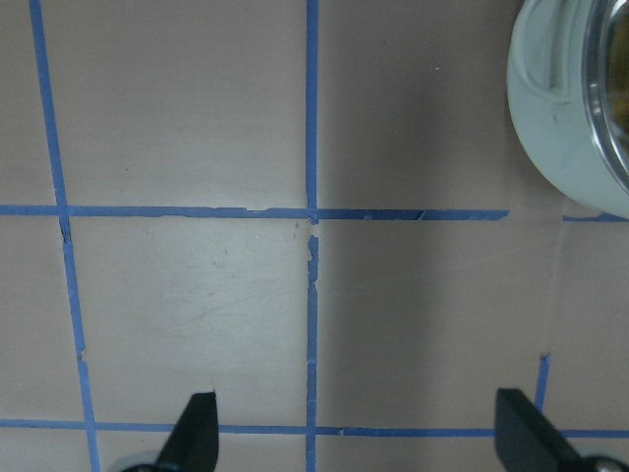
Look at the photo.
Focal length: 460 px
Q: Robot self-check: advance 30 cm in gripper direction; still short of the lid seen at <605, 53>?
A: no
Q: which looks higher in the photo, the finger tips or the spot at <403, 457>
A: the finger tips
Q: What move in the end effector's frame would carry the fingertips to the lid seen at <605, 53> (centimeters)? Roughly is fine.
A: 16 cm to the right, then 15 cm up, then 13 cm forward
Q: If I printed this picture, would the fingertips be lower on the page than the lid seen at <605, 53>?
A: yes
